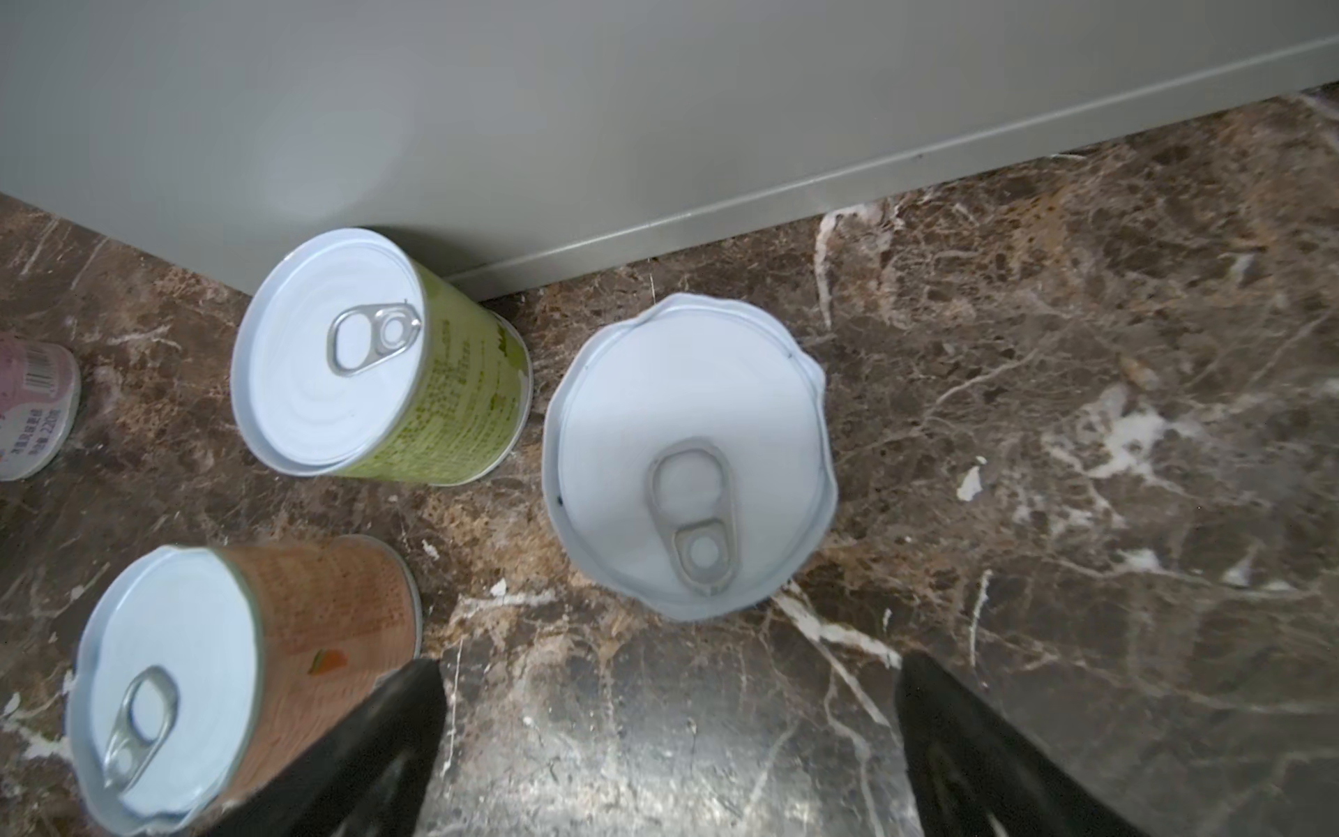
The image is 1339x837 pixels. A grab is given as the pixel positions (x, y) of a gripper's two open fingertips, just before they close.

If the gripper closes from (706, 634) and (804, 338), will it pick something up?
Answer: Yes

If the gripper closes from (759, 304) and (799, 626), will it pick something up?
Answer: Yes

